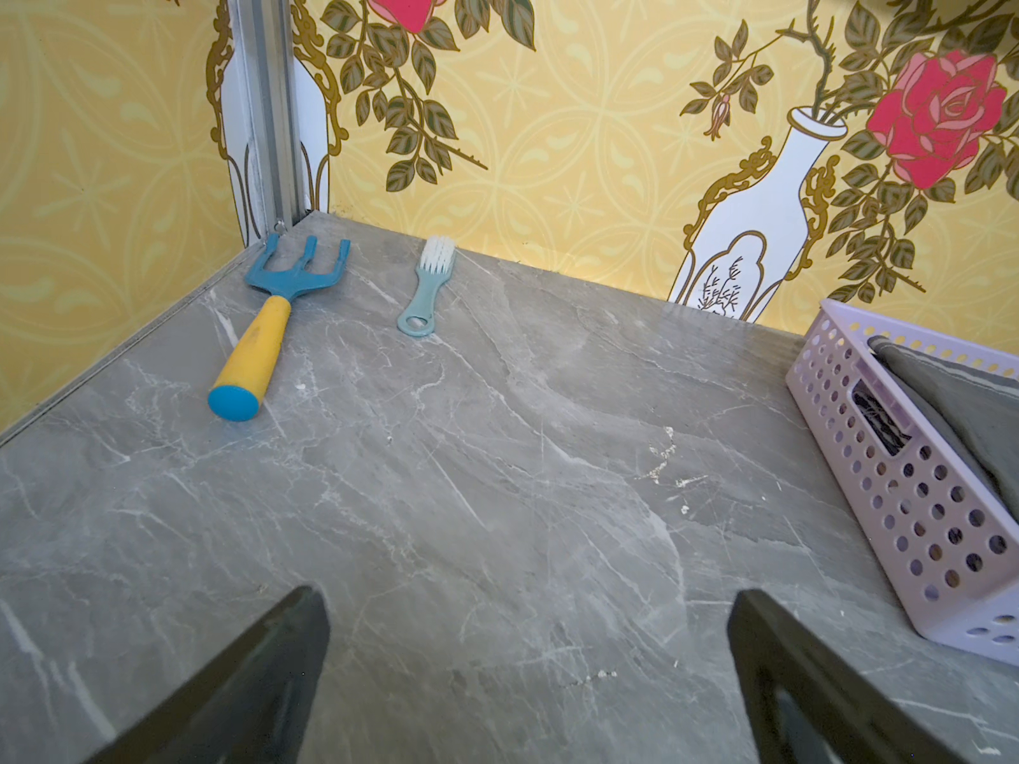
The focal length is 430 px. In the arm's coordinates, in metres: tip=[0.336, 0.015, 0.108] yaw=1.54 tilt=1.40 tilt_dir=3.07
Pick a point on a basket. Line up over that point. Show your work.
Basket: at (991, 598)
Spot straight below the gripper: (458, 758)
Offset right in the picture ≈ 0.248 m
Offset up in the picture ≈ 0.057 m
Picture right, in the arm's axes = (cos(yaw), sin(yaw)) = (cos(1.54), sin(1.54)) = (0.031, 1.000)
Picture up, in the arm's axes = (-sin(yaw), cos(yaw)) = (-1.000, 0.031)
Move = offset right · picture right + offset up · picture up = 0.248 · (0.031, 1.000) + 0.057 · (-1.000, 0.031) = (-0.049, 0.250) m
New position = tip + move = (0.336, 0.015) + (-0.049, 0.250) = (0.287, 0.265) m
Length of the move = √((-0.049)² + 0.250²) = 0.255 m
Lined up already (within 0.02 m)? 0.255 ≥ 0.02, so no
